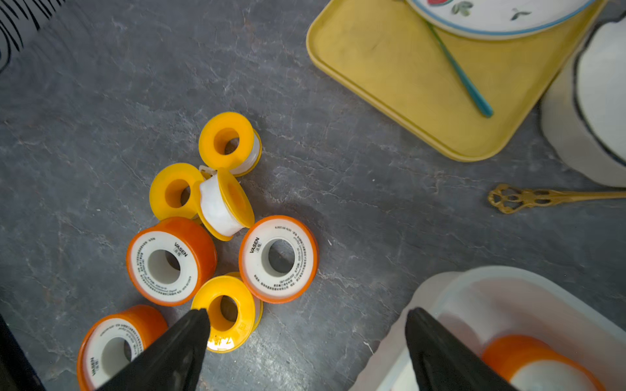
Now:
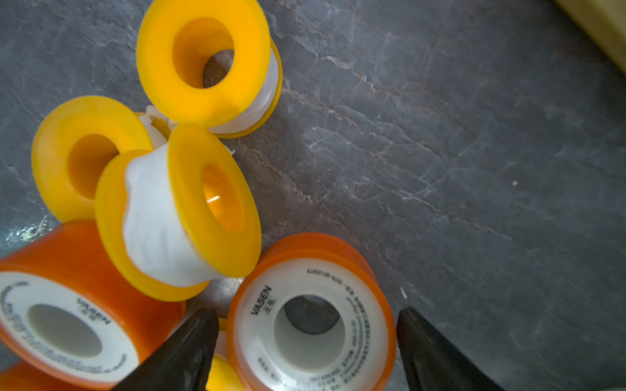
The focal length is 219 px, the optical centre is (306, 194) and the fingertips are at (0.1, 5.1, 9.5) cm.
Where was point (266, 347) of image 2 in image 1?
[258, 268]
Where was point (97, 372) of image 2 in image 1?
[174, 294]
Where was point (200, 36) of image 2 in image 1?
[224, 134]
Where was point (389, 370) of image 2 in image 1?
[315, 272]
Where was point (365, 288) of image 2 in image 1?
[302, 232]
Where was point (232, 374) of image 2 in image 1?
[242, 285]
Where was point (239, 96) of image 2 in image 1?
[242, 156]
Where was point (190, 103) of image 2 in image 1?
[221, 160]
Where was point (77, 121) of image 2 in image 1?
[170, 173]
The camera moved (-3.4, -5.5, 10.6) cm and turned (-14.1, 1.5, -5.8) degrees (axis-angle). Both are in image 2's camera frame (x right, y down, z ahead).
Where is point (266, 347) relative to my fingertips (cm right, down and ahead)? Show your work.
Same point in image 1: (258, 268)
Lens distortion: small
With the camera's turn undone = (258, 268) rotated by (14.1, -1.5, 5.8) degrees = (250, 207)
Shift in y = 207 − 347 = -140 px
Pixels from centre = 207 − 194 = 13 px
Depth = (focal length × move down − pixels from centre × move ahead) ÷ shift = (219 × (-5.5) − 13 × 10.6) ÷ (-140) = (-1204.5 − 137.8) ÷ (-140) = -1342.3 ÷ (-140) = 9.6 cm
Right of the camera ≈ -1.8 cm
Down from the camera ≈ 6.2 cm
From the fingertips = (right, down, depth) − fingertips = (-1.8, 6.2, 9.6) − (0.1, 5.1, 9.5) = (-1.9, 1.1, 0.1) cm
Between the fingers? maybe
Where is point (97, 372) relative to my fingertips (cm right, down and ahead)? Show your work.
Same point in image 1: (174, 294)
Lens distortion: small
With the camera's turn undone = (174, 294) rotated by (14.1, -1.5, 5.8) degrees = (169, 223)
Shift in y = 223 − 372 = -149 px
Pixels from centre = 223 − 194 = 29 px
Depth = (focal length × move down − pixels from centre × move ahead) ÷ shift = (219 × (-5.5) − 29 × 10.6) ÷ (-149) = (-1204.5 − 307.4) ÷ (-149) = -1511.9 ÷ (-149) = 10.1 cm
Right of the camera ≈ -9.7 cm
Down from the camera ≈ 7.7 cm
From the fingertips = (right, down, depth) − fingertips = (-9.7, 7.7, 10.1) − (0.1, 5.1, 9.5) = (-9.8, 2.6, 0.6) cm
Between the fingers? no
